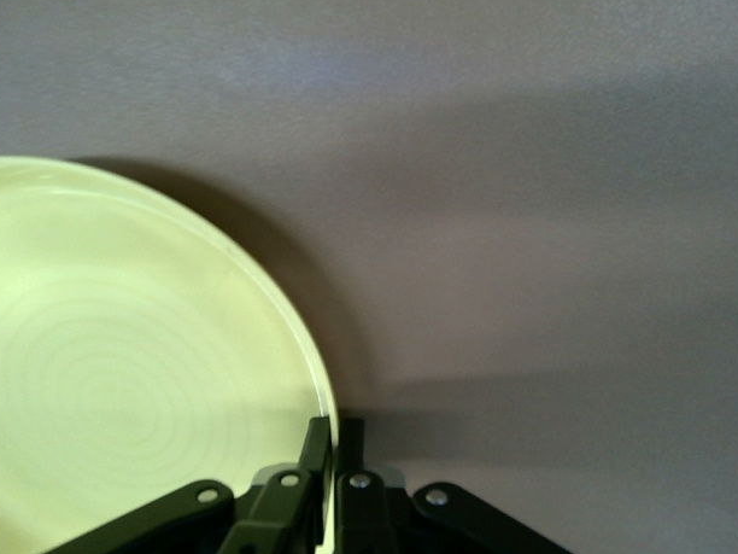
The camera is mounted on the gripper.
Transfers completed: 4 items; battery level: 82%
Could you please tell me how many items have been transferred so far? 4 items
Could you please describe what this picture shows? A black gripper has its two fingers on either side of the rim of a round, yellow-green plate, against a plain grey surface.
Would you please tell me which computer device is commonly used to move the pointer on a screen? A mouse.
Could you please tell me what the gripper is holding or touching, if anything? The rim of a yellow-green plate.
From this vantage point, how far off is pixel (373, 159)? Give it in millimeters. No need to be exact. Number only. 130
